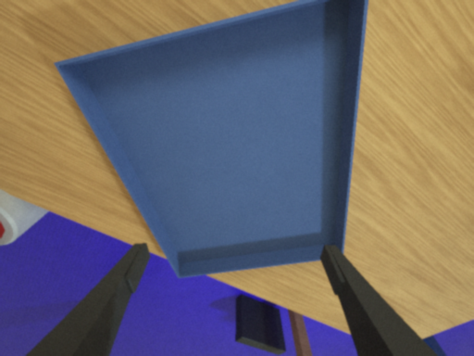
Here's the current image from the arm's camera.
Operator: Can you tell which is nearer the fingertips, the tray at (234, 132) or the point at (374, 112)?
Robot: the tray
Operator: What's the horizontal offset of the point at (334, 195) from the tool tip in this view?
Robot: 4.5 inches to the right
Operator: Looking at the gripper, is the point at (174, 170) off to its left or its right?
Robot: left
